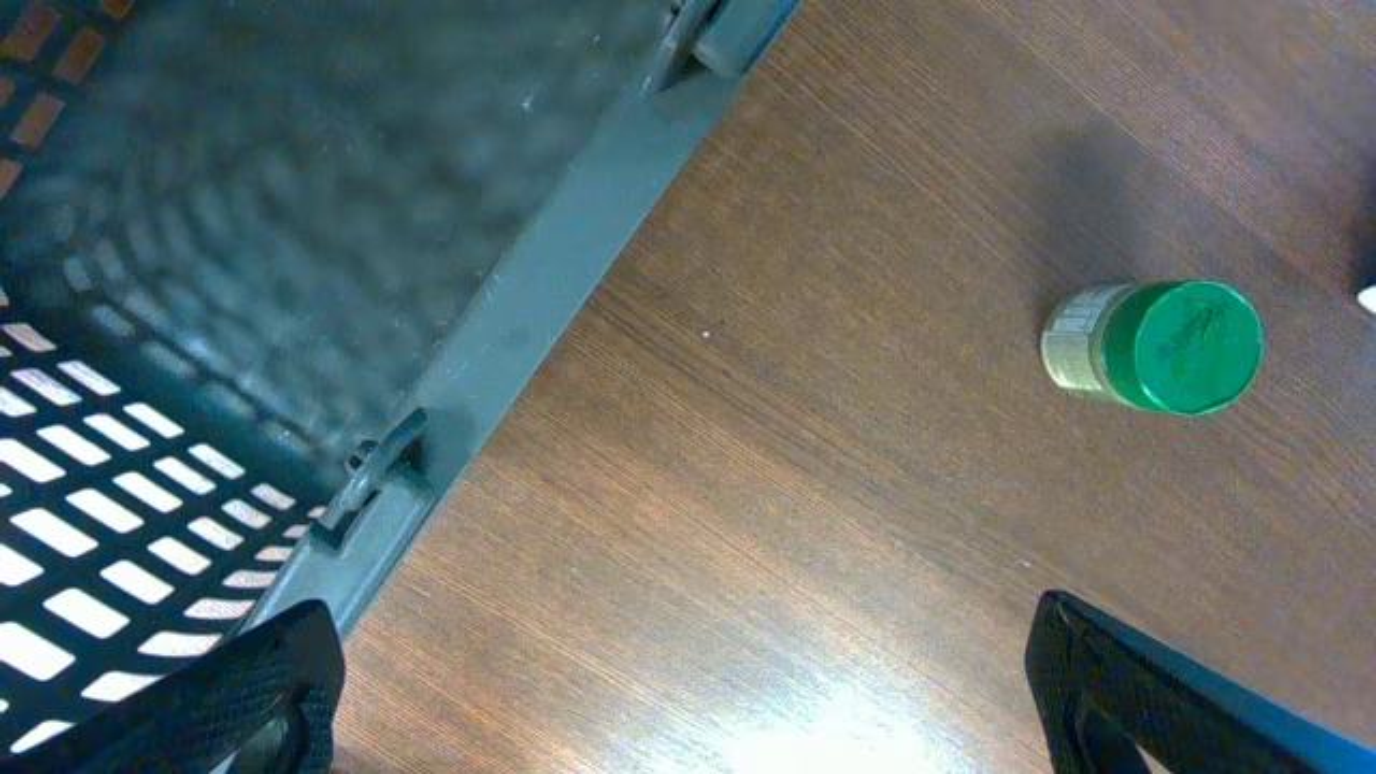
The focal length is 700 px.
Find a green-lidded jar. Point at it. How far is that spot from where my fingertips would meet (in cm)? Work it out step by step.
Where the fingertips would meet: at (683, 635), depth: about 9.5 cm
Green-lidded jar: at (1153, 345), depth: about 33.7 cm
Ahead = object depth - fingertip depth = 33.7 - 9.5 = 24.2 cm
Right of the fingertips: about 22.7 cm
Down from the fingertips: about -5.5 cm
Total distance = sqrt(ahead^2 + right^2 + down^2) = sqrt(24.2^2 + 22.7^2 + (-5.5)^2) = 33.6 cm
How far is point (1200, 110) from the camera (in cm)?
41.4
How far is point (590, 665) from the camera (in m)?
0.42
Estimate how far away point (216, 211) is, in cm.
35.3
